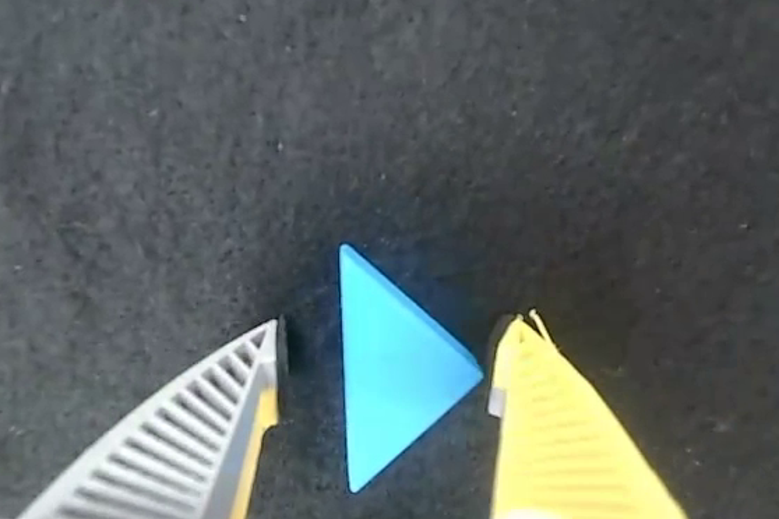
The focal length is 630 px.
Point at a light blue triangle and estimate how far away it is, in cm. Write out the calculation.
Location: (397, 385)
Edge pixels: (342, 368), (476, 363)
Apparent span = √((476 - 342)² + (368 - 363)²) = 134 px
Physical span ≈ 2.5 cm
Depth = focal length · physical span / apparent span = 630 · 2.5 / 134 = 11.8 cm
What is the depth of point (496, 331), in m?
0.118
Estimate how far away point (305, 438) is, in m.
0.122
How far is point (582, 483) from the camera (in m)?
0.084
